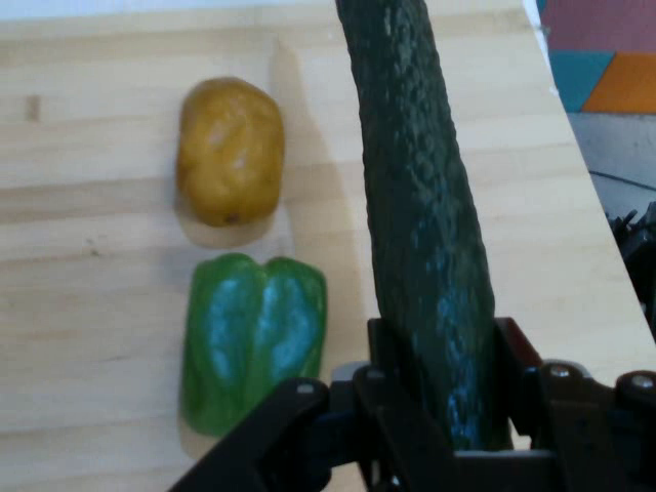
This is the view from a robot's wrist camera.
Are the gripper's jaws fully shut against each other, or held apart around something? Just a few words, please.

Held apart, around an object

In this picture, how far from the camera is the wooden cutting board at pixel 93,267, in inches?

13.7

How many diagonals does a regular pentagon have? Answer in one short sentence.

A regular pentagon has five diagonals.

Pick the nearer of the spot at 291,39 and the spot at 92,306.

spot at 92,306

Depth to the green bell pepper at pixel 253,338, please. Measure in inches.

10.2

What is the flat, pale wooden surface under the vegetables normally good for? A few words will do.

Supporting things placed on it

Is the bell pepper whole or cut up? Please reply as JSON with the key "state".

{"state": "whole"}

Could you check which is nearer to the camera, the long dark green cucumber at pixel 421,216 or the brownish-yellow potato at pixel 230,149?

long dark green cucumber

